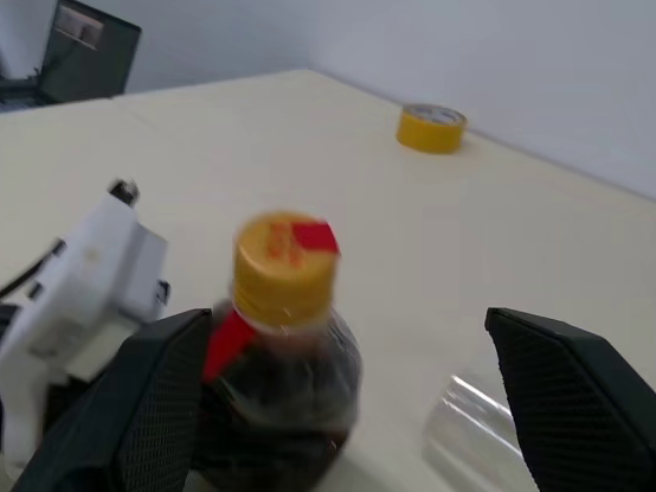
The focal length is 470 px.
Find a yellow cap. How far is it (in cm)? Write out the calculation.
Location: (282, 287)
Edge pixels: (282, 326), (289, 212)
Size in pixels = √((289 - 282)² + (326 - 212)²) = 114 px
Real size ≈ 3.0 cm
Distance = focal length · real size / size in pixels = 470 · 3.0 / 114 = 12.4 cm
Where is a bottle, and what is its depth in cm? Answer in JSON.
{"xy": [282, 364], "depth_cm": 13.5}
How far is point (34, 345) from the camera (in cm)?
12.5
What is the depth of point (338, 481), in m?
0.230
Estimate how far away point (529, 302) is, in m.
0.360
